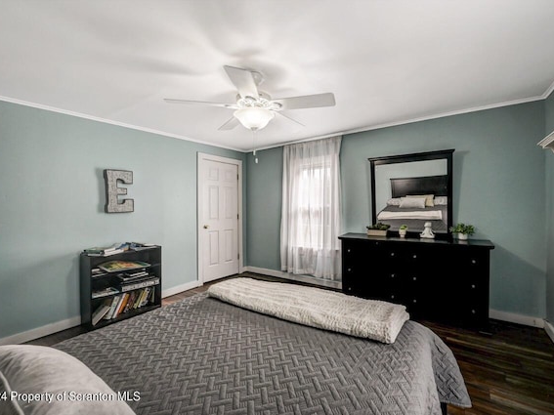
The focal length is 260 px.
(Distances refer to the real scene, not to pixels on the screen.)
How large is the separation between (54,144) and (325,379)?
3.57 meters

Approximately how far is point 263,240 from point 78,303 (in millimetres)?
2875

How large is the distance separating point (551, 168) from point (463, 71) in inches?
57.4

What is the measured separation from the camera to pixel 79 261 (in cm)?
314

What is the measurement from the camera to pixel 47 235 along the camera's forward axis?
9.51 ft

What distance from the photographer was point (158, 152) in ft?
12.8

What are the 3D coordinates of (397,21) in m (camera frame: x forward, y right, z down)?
(1.57, 0.73, -1.13)

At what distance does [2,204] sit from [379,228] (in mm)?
4157

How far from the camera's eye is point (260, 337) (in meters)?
1.45

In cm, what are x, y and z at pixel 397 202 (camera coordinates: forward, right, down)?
(352, 164, -7)

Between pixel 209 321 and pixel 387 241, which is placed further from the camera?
pixel 387 241

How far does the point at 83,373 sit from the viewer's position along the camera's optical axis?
0.89m

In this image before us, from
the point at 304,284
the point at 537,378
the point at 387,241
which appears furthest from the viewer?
the point at 304,284

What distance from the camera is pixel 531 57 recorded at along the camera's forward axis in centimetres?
195

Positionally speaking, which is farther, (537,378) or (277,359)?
(537,378)

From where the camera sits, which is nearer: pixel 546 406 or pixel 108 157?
pixel 546 406

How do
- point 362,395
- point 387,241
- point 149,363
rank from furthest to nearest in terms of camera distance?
point 387,241
point 149,363
point 362,395

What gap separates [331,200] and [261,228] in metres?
1.62

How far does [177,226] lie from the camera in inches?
163

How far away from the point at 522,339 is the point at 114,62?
4422 millimetres

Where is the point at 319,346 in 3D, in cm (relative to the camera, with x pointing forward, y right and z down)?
(136, 23, 72)

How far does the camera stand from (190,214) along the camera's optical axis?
14.2ft

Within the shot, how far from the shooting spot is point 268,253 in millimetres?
4998
